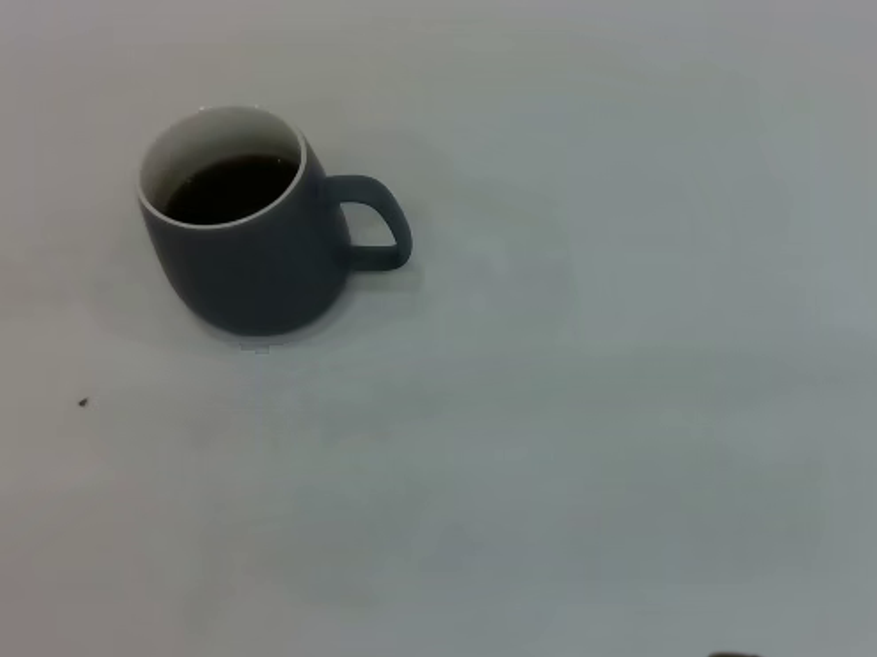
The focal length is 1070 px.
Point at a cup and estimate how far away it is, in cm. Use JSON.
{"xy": [240, 266], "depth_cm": 52.8}
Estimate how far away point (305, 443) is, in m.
0.542
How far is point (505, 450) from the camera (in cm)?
53.9
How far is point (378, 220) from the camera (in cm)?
60.8
